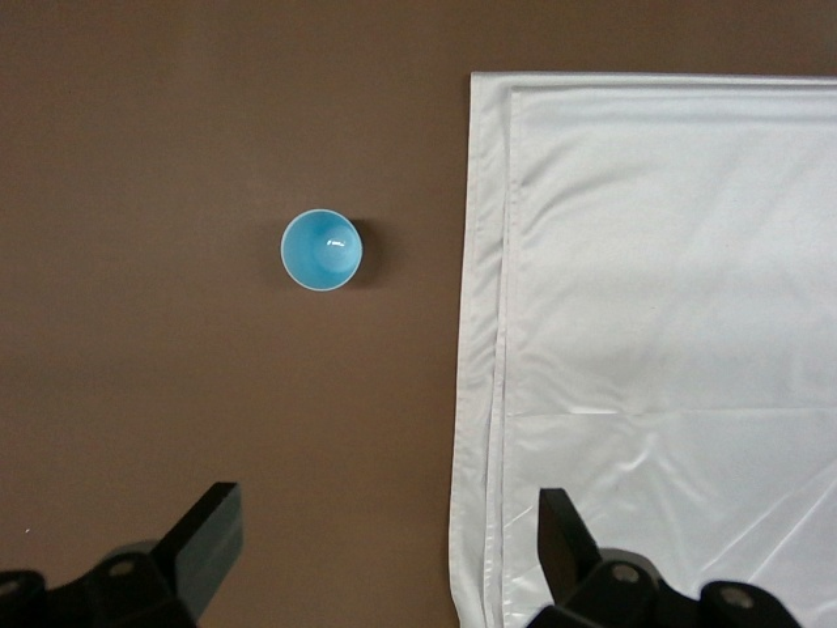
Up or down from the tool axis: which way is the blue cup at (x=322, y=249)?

Up.

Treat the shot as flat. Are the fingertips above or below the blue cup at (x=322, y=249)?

Below.

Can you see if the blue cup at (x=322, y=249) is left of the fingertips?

Yes.

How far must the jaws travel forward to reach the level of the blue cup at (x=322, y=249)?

40.2 cm.

